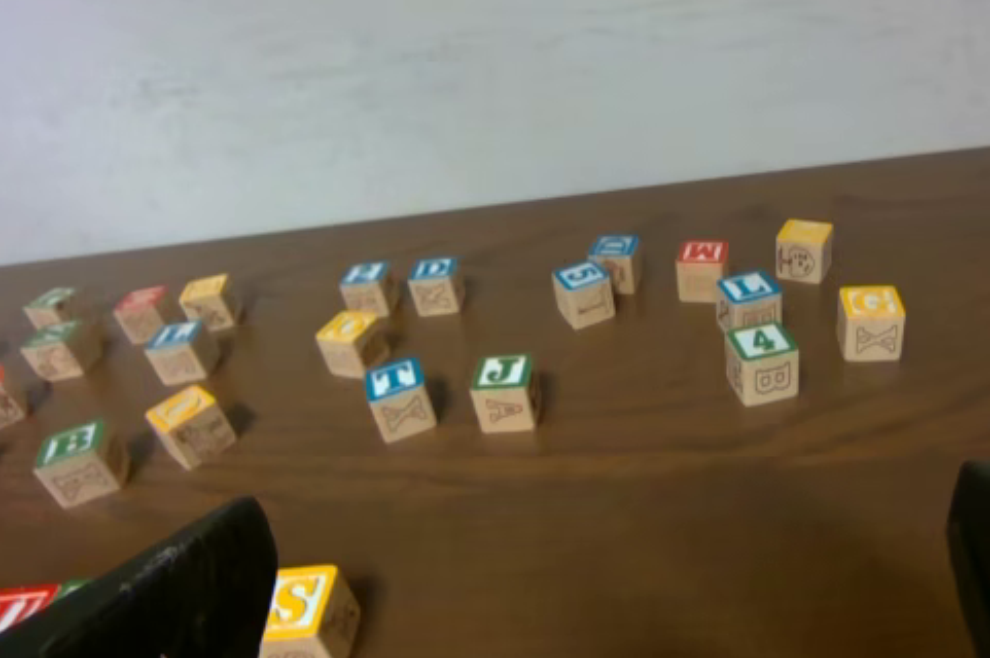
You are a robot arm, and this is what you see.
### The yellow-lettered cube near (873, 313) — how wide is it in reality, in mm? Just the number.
33

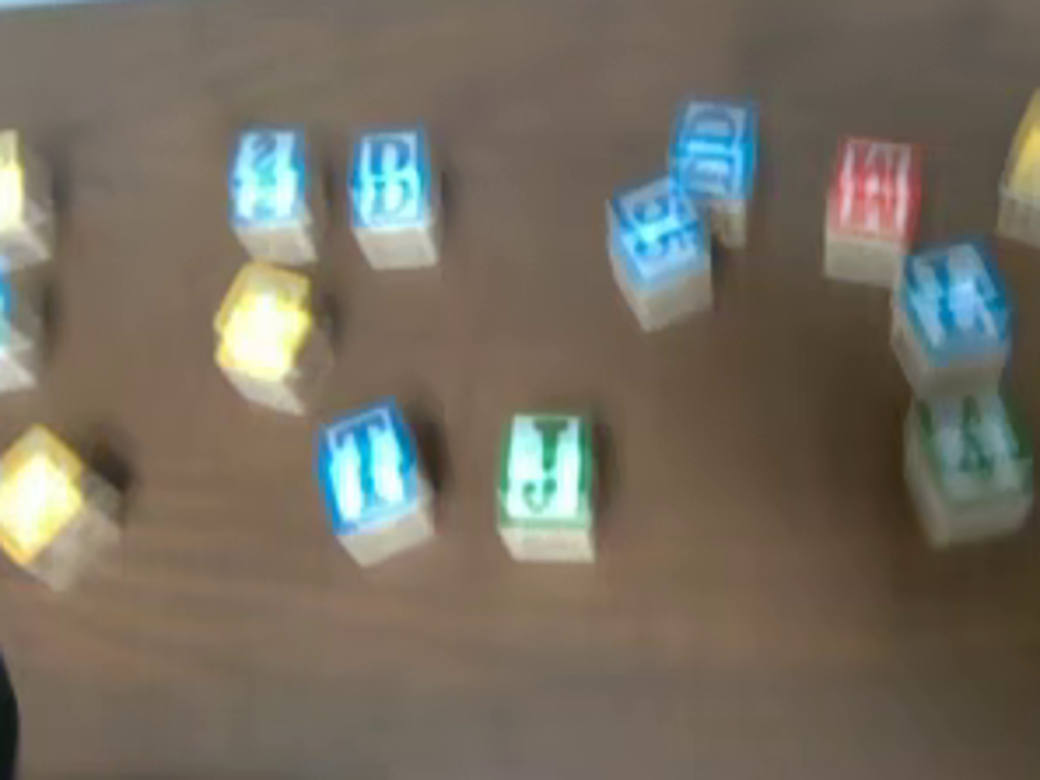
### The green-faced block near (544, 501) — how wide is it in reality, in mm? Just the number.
31

